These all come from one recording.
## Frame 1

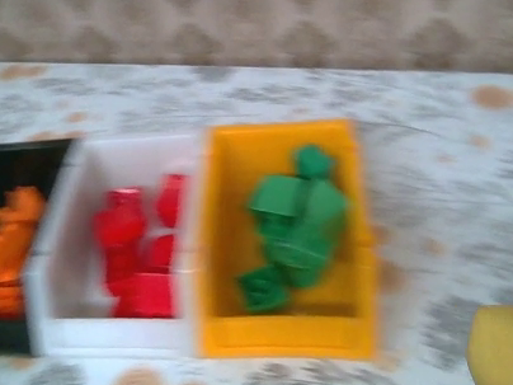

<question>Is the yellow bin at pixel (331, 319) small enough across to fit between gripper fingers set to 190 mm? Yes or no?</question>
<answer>yes</answer>
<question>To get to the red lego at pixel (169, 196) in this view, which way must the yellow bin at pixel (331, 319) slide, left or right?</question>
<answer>left</answer>
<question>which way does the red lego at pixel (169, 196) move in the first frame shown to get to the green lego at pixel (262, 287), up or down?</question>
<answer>down</answer>
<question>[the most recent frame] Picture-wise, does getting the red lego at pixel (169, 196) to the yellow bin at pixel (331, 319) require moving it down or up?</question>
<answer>down</answer>
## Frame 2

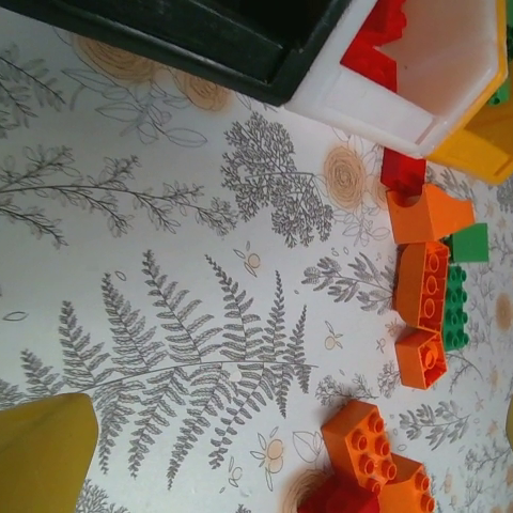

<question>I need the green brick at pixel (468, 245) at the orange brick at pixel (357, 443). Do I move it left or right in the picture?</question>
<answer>left</answer>
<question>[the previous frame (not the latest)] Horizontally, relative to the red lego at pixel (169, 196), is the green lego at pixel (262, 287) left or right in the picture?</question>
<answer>right</answer>
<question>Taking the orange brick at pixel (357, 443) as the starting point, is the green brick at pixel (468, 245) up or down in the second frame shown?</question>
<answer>up</answer>
